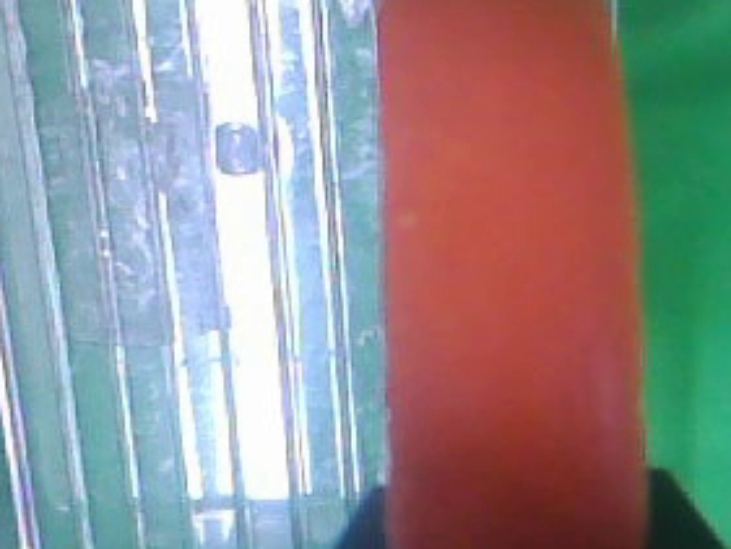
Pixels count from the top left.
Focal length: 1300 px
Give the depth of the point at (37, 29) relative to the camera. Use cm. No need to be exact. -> ~24 cm
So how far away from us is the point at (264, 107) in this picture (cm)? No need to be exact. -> ~24 cm
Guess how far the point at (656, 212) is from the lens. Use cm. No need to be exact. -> ~23 cm
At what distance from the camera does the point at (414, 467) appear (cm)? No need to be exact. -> ~9 cm
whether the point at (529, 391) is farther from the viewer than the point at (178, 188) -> No
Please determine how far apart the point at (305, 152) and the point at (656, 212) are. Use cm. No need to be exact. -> ~7 cm
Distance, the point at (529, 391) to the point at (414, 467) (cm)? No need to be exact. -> ~1 cm
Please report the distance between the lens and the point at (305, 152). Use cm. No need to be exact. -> ~24 cm
